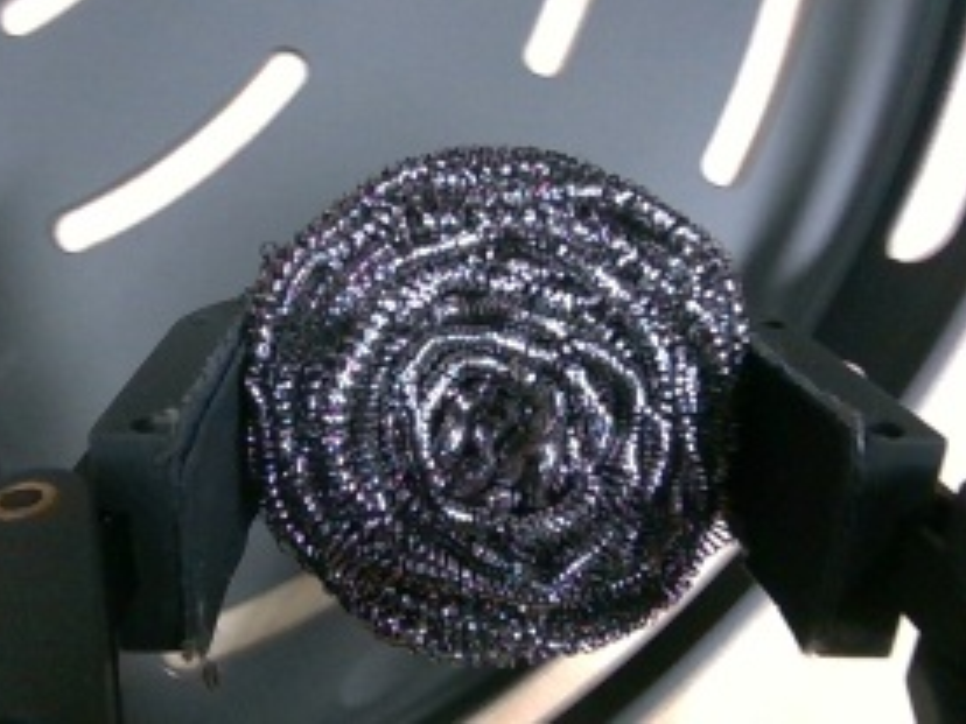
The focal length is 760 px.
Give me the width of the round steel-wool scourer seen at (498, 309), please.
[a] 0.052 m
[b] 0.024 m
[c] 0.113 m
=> [a]
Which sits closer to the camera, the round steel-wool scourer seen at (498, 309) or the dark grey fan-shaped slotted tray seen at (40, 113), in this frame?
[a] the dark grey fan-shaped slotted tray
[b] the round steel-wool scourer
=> [b]
